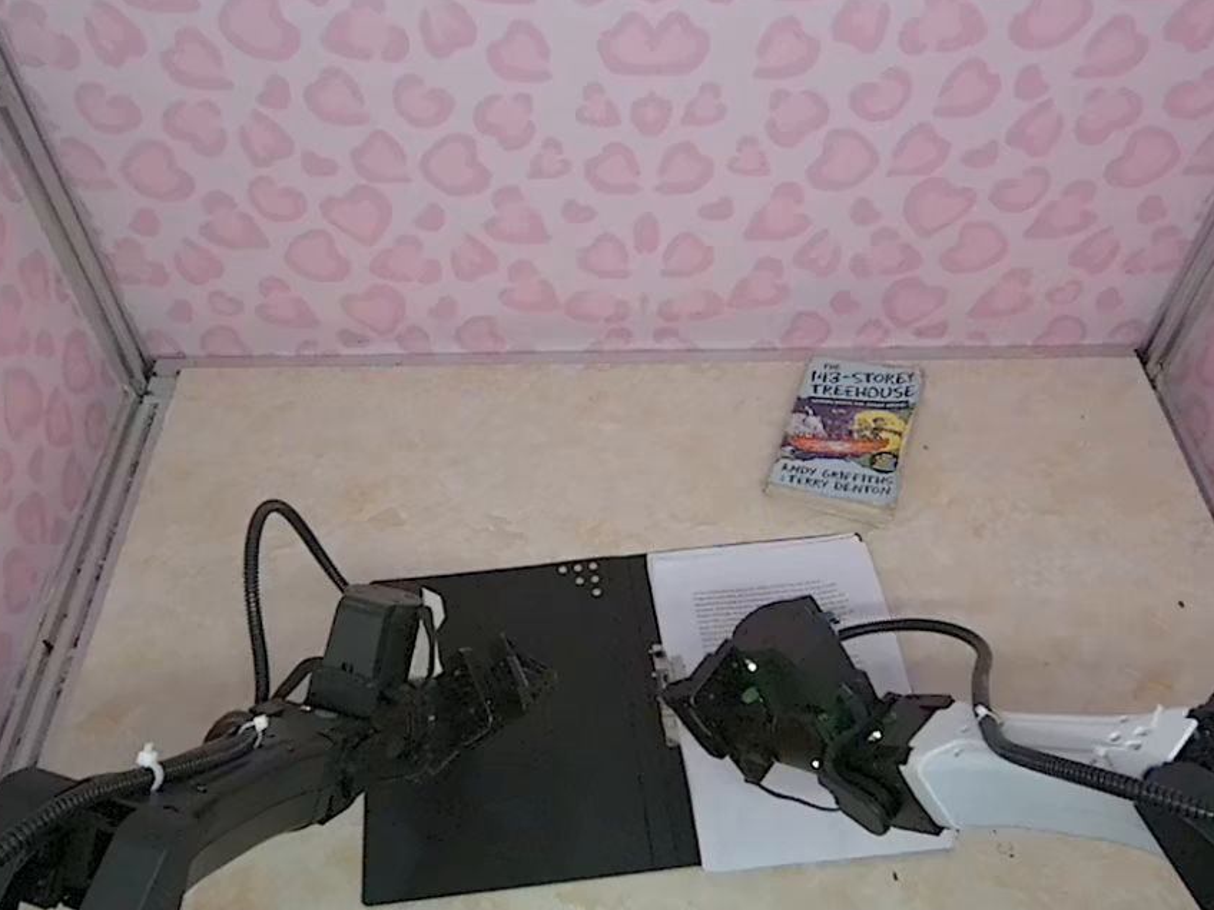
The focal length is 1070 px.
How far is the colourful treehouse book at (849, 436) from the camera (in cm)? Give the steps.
Endpoints: (783, 420), (915, 451)
True size: about 13.9 cm
Size in pixels = sqrt((915 - 783)^2 + (451 - 420)^2) = 136 px
Distance = focal length * true size / size in pixels = 1070 * 13.9 / 136 = 109.4 cm
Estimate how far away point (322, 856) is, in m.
0.875
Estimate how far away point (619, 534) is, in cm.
108.3
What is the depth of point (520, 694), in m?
0.828
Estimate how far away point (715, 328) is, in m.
1.236
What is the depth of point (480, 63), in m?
0.996
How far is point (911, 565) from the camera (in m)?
1.058
